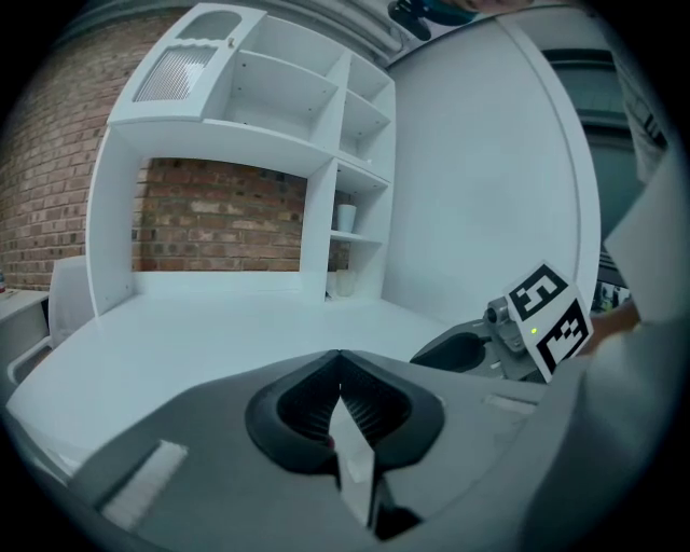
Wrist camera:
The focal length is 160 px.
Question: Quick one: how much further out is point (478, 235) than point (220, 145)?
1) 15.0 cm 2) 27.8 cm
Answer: 2

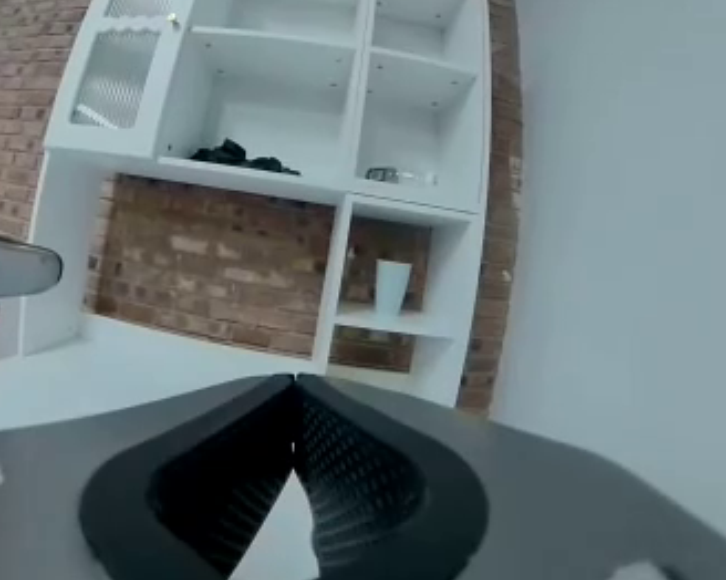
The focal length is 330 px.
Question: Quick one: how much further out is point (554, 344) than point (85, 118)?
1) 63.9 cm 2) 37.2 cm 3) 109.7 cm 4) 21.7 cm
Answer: 2

